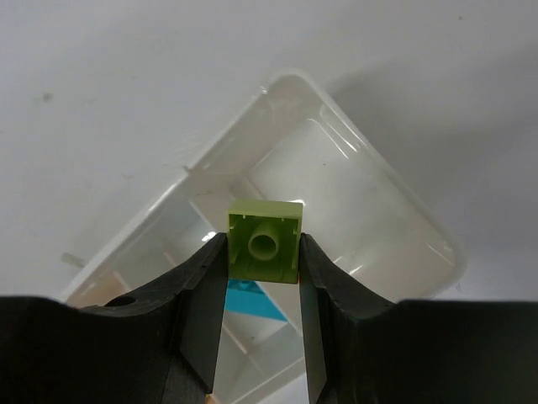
Find: distance between gripper tips and the green brick.
approximately 1.4cm
